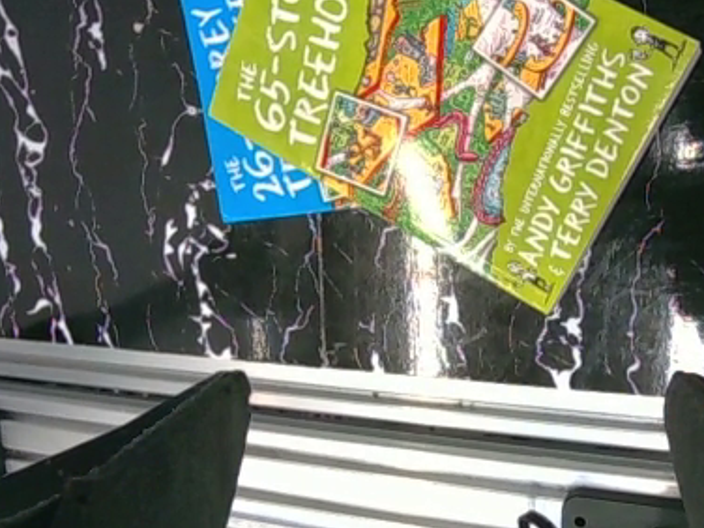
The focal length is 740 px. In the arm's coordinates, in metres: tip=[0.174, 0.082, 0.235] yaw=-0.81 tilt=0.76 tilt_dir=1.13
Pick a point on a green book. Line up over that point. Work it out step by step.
Green book: pixel (465, 92)
Spot straight below the gripper: (611, 253)
Error right in the image: about -0.058 m
Error up in the image: about 0.074 m
Image right, in the arm's axes = (cos(yaw), sin(yaw)) = (cos(-0.81), sin(-0.81)) = (0.689, -0.724)
Image up, in the arm's axes = (-sin(yaw), cos(yaw)) = (0.724, 0.689)
Move = error right * image right + error up * image up = -0.058 * (0.689, -0.724) + 0.074 * (0.724, 0.689) = (0.014, 0.093) m
New position = tip + move = (0.174, 0.082) + (0.014, 0.093) = (0.188, 0.175) m
Distance to move = sqrt(0.014^2 + 0.093^2) = 0.094 m
Lined up before the move (within 0.02 m)? 0.094 >= 0.02, so no
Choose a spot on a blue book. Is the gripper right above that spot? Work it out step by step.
Blue book: pixel (261, 186)
Spot straight below the gripper: (611, 253)
Error right in the image: about -0.181 m
Error up in the image: about 0.033 m
Image right, in the arm's axes = (cos(yaw), sin(yaw)) = (cos(-0.81), sin(-0.81)) = (0.689, -0.724)
Image up, in the arm's axes = (-sin(yaw), cos(yaw)) = (0.724, 0.689)
Move = error right * image right + error up * image up = -0.181 * (0.689, -0.724) + 0.033 * (0.724, 0.689) = (-0.101, 0.154) m
New position = tip + move = (0.174, 0.082) + (-0.101, 0.154) = (0.073, 0.236) m
Distance to move = sqrt((-0.101)^2 + 0.154^2) = 0.184 m
Lined up (within 0.02 m)? 0.184 >= 0.02, so no
